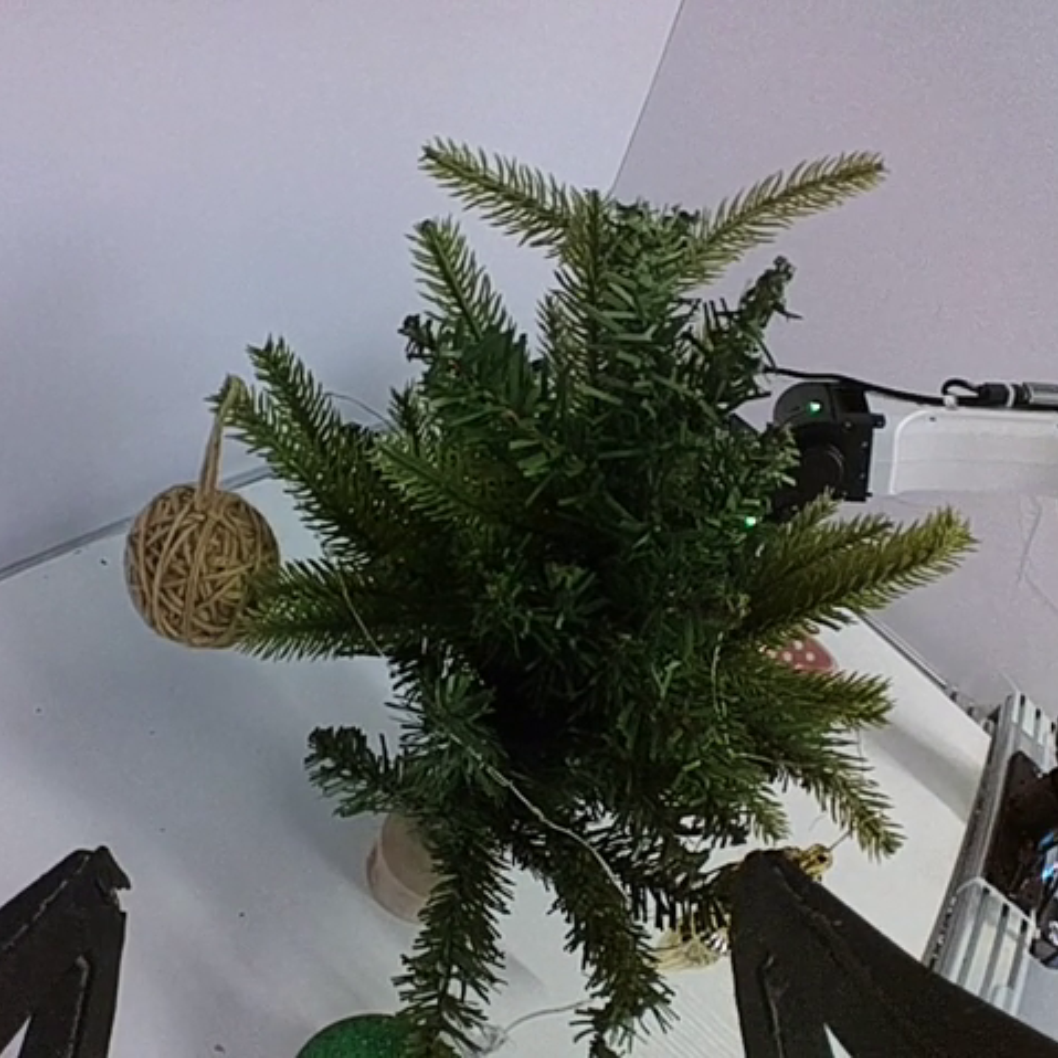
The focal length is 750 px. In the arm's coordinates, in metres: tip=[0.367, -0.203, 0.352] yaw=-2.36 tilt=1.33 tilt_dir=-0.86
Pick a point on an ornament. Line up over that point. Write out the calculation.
Ornament: at (199, 540)
Where the gripper would land: below the image
Error right in the image ≈ -0.056 m
Error up in the image ≈ 0.131 m
Image right, in the arm's axes = (cos(yaw), sin(yaw)) = (cos(-2.36), sin(-2.36)) = (-0.710, -0.704)
Image up, in the arm's axes = (-sin(yaw), cos(yaw)) = (0.704, -0.710)
Move = error right * image right + error up * image up = -0.056 * (-0.710, -0.704) + 0.131 * (0.704, -0.710) = (0.132, -0.054) m
Goal = tip + move = (0.367, -0.203) + (0.132, -0.054) = (0.499, -0.257) m
Distance to move = sqrt(0.132^2 + (-0.054)^2) = 0.143 m
Lined up to begin with (within 0.02 m)? 0.143 >= 0.02, so no
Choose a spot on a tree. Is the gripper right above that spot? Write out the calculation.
Tree: at (573, 577)
Where the gripper would land: below the image
Error right in the image ≈ 0.043 m
Error up in the image ≈ 0.096 m
Image right, in the arm's axes = (cos(yaw), sin(yaw)) = (cos(-2.36), sin(-2.36)) = (-0.710, -0.704)
Image up, in the arm's axes = (-sin(yaw), cos(yaw)) = (0.704, -0.710)
Move = error right * image right + error up * image up = 0.043 * (-0.710, -0.704) + 0.096 * (0.704, -0.710) = (0.037, -0.098) m
Goal = tip + move = (0.367, -0.203) + (0.037, -0.098) = (0.404, -0.301) m
Distance to move = sqrt(0.037^2 + (-0.098)^2) = 0.105 m
Lined up (within 0.02 m)? 0.105 >= 0.02, so no
